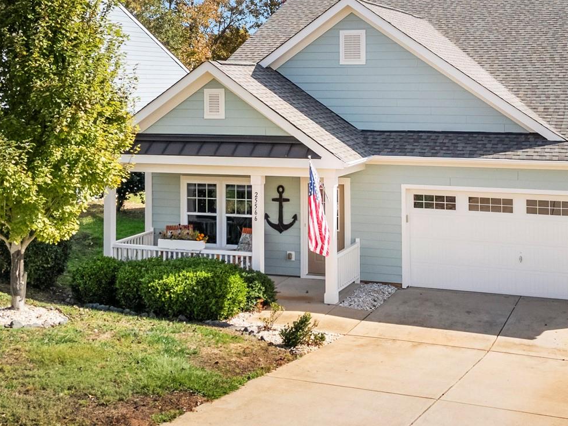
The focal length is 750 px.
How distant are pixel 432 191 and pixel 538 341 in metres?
4.22

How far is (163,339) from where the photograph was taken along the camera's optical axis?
1161cm

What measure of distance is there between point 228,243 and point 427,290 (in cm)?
439

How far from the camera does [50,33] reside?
11468 mm

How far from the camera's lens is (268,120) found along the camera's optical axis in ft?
48.5

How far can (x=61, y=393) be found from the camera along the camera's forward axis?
9.26 m

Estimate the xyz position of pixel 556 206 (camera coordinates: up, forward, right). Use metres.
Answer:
(0.10, 14.08, 5.23)

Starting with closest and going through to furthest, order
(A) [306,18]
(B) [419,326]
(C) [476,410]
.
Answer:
(C) [476,410] → (B) [419,326] → (A) [306,18]

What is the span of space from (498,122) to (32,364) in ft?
32.4

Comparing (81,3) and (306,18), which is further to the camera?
(306,18)

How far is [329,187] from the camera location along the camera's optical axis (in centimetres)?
1407

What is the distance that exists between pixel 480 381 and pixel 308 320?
9.26 feet

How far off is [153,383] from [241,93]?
266 inches

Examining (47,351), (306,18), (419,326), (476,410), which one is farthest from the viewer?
(306,18)

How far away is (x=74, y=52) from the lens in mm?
11572

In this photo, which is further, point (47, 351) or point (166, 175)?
point (166, 175)

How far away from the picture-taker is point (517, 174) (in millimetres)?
14227

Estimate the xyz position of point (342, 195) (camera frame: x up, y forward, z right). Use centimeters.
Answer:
(38, 1578, 123)

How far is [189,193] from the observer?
16.7 metres

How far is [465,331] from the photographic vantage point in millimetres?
12365

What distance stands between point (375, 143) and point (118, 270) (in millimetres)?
5734

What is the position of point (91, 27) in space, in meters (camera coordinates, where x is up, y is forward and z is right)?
(2.91, 11.91, -3.00)
